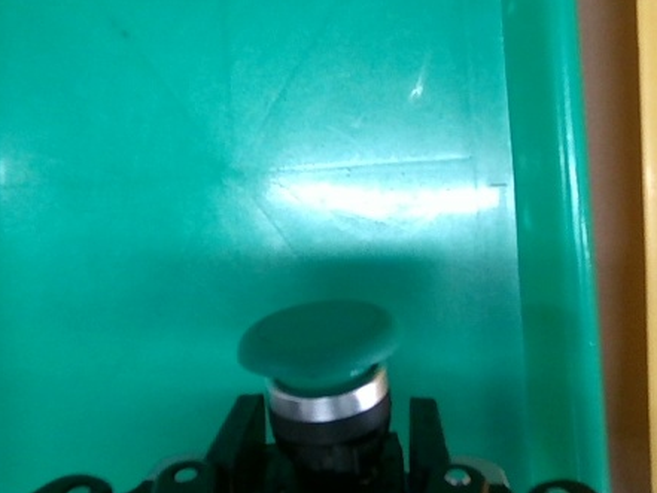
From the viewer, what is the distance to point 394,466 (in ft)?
0.431

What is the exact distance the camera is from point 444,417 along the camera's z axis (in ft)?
0.701

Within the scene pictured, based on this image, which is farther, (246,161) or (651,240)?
(246,161)

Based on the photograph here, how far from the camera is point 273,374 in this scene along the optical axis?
131 mm

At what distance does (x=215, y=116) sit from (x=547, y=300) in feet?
0.463

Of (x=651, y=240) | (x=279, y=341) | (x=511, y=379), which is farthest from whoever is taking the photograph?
(x=511, y=379)

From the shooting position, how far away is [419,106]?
8.42 inches

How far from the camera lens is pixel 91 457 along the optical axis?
0.756 ft

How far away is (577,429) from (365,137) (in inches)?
5.03

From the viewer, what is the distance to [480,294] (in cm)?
21.2

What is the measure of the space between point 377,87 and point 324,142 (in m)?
0.029

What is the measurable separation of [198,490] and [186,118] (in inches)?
5.83

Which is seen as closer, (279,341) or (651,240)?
(279,341)

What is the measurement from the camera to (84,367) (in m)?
0.230

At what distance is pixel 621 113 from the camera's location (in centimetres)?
20.0

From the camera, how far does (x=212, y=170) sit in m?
0.224

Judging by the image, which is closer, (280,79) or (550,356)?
(550,356)

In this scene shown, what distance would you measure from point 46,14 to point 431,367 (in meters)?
0.202

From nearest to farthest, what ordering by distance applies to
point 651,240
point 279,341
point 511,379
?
point 279,341
point 651,240
point 511,379

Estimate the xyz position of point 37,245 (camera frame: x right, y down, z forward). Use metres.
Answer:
(-0.112, -0.001, 0.232)

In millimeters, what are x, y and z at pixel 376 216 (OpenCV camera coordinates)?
(18, -11, 216)

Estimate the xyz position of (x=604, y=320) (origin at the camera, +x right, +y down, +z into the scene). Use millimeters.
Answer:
(100, 27, 202)

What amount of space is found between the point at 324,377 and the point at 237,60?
142mm
